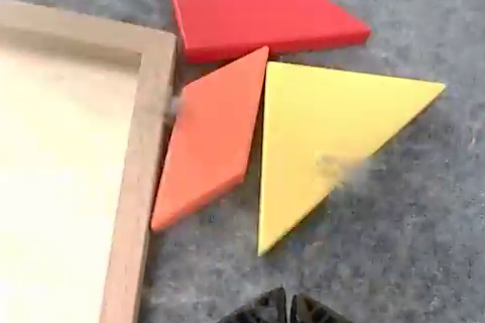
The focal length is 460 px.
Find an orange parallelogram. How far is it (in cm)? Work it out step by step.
Position in the image: (209, 135)
Opposite edges: (172, 131), (250, 149)
Size in pixels = √((250 − 172)² + (149 − 131)²) = 80 px
Physical size ≈ 2.5 cm
Distance = focal length × physical size / size in pixels = 460 × 2.5 / 80 = 14.4 cm
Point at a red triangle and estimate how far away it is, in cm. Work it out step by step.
Position in the image: (259, 19)
Opposite edges: (177, 26), (366, 26)
Size in pixels = 366 − 177 = 189 px
Physical size ≈ 6.8 cm
Distance = focal length × physical size / size in pixels = 460 × 6.8 / 189 = 16.6 cm
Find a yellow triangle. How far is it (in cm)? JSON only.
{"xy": [315, 140], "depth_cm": 15.2}
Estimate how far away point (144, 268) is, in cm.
14.0
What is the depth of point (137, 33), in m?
0.147
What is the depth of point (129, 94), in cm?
14.7
